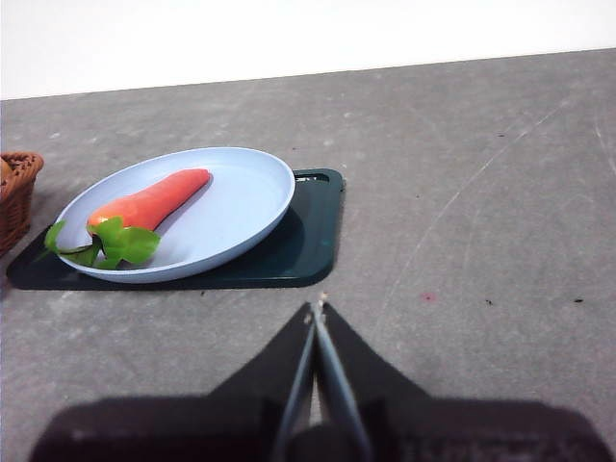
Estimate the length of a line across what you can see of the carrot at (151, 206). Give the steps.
True span: about 3.2 cm
Endpoints: (144, 189), (159, 222)
Apparent span = sqrt((159 - 144)^2 + (222 - 189)^2) = 36 px
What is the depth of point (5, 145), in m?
0.630
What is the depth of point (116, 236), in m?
0.300
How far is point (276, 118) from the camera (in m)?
0.587
